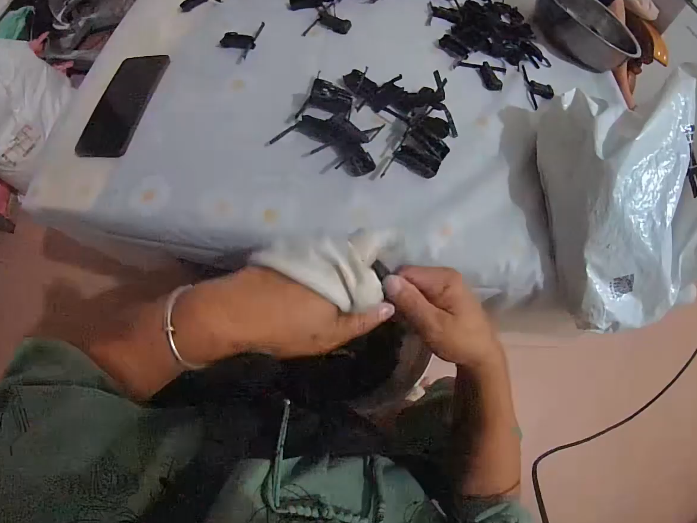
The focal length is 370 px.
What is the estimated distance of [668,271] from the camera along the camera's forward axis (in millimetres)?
295

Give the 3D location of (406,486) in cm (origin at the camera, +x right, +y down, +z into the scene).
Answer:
(5.0, 18.7, 26.2)

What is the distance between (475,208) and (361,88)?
188 mm

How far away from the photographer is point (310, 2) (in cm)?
45.0

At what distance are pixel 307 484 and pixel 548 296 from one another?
0.321 metres

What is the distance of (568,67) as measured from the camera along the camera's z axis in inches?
19.59

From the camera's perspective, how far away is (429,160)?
14.82 inches

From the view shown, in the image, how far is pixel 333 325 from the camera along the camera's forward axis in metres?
0.248

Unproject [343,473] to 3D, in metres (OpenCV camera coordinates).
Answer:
(-0.003, 0.171, 0.261)

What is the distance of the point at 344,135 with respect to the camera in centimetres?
36.9

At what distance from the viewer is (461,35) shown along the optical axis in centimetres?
47.1

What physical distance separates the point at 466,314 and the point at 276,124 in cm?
27.5

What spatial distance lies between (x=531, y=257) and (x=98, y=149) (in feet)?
1.637

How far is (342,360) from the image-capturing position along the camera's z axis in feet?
2.177

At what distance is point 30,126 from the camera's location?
0.627 meters

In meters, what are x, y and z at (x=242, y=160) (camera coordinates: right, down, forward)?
(-0.108, -0.103, 0.355)
